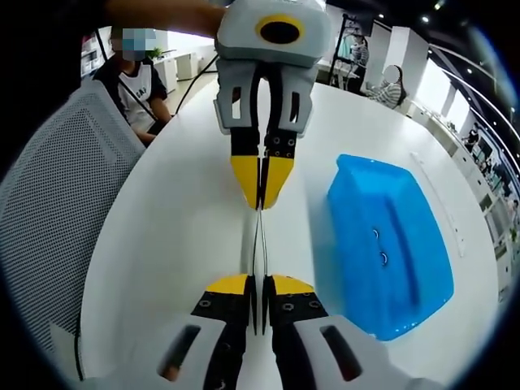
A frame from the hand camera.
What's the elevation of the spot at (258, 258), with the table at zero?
0.0 inches
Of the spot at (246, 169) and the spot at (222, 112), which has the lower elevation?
the spot at (246, 169)
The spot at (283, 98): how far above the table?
3.9 inches
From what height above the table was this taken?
5.6 inches
